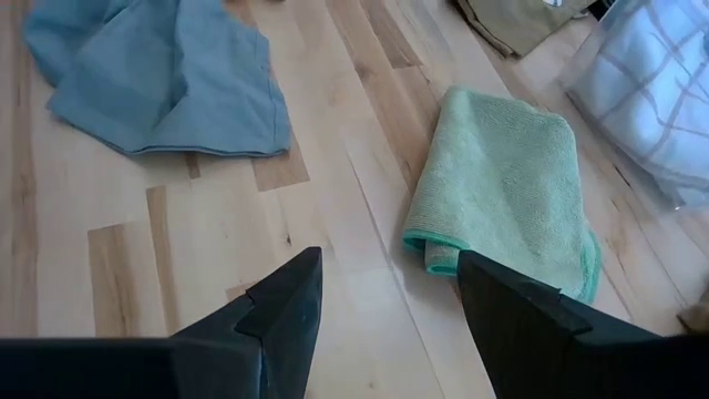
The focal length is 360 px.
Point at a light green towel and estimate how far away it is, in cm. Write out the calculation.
Location: (499, 205)
Endpoints: (422, 176), (582, 206)
Span in pixels = √((582 − 422)² + (206 − 176)²) = 163 px
Real span ≈ 14.7 cm
Depth = focal length × real span ÷ span in pixels = 360 × 14.7 ÷ 163 = 32.5 cm
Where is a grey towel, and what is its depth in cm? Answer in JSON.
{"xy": [156, 65], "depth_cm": 31.2}
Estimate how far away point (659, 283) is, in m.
0.351
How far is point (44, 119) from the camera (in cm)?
30.1
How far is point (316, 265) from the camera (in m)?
0.093
